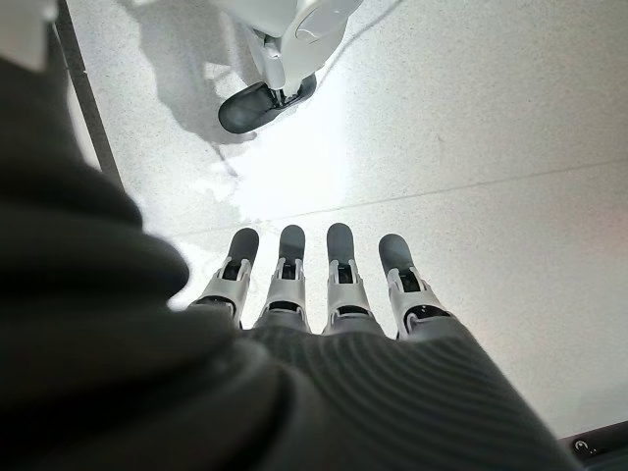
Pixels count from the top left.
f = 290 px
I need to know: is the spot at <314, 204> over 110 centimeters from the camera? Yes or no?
no
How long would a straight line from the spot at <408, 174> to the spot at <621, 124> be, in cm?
Just about 40.8 centimeters.
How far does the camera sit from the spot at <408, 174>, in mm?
It's 556 millimeters away.
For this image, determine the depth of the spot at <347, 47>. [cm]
The spot at <347, 47> sits about 48.1 centimeters away.
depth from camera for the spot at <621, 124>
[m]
About 0.524 meters from the camera.
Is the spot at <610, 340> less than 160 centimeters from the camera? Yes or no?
yes
